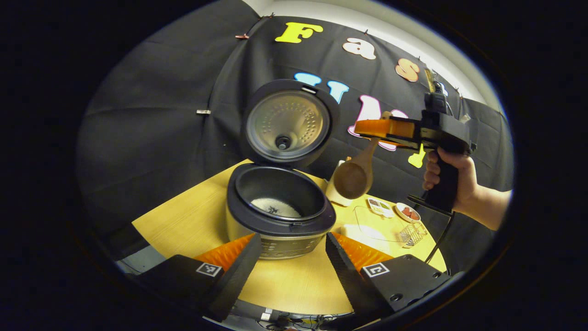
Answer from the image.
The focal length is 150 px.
Which one is closer to the lens, the point at (227, 212) or the point at (347, 68), in this image?
A) the point at (347, 68)
B) the point at (227, 212)
B
which one closer to camera, the point at (365, 261) or the point at (282, 65)?
A) the point at (365, 261)
B) the point at (282, 65)
A
Answer this for the image: the point at (297, 158) closer to the camera than the point at (225, 123)?
A) Yes
B) No
A
From the point at (343, 223), how far is the point at (227, 212)?
A) 10.9 inches
B) 16.9 inches
B
From where this photo was taken, how far away is the point at (343, 223)?
A) 11.5 inches
B) 19.3 inches
B
How far do you reckon the point at (282, 65) is from the point at (347, 68)?
A) 16.0 inches
B) 9.9 inches
A
